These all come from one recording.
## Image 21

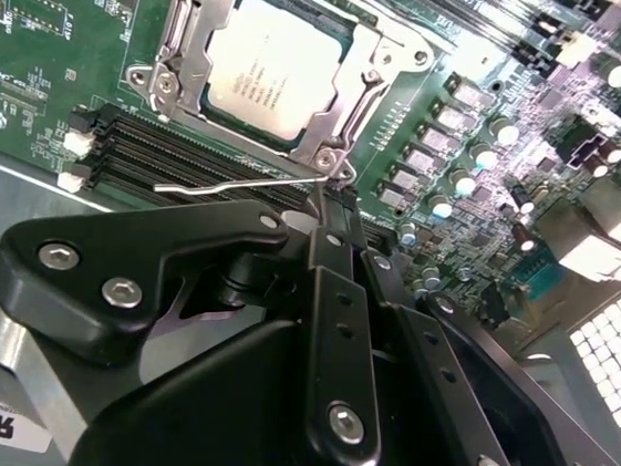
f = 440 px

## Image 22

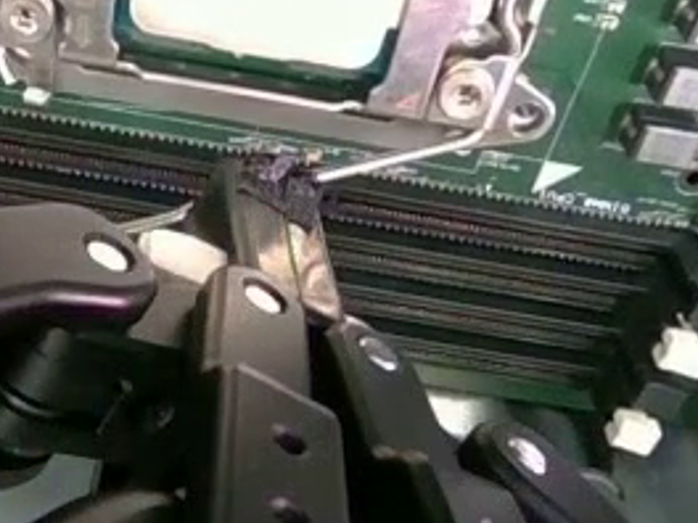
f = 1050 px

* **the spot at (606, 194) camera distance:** 19 cm.
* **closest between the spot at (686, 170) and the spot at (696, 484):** The spot at (686, 170).
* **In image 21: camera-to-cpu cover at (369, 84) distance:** 17 cm.
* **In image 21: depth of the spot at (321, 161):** 18 cm.
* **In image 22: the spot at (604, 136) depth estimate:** 18 cm.
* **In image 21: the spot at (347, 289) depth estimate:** 10 cm.
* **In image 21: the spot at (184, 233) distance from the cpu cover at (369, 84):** 10 cm.
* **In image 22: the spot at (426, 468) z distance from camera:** 10 cm.
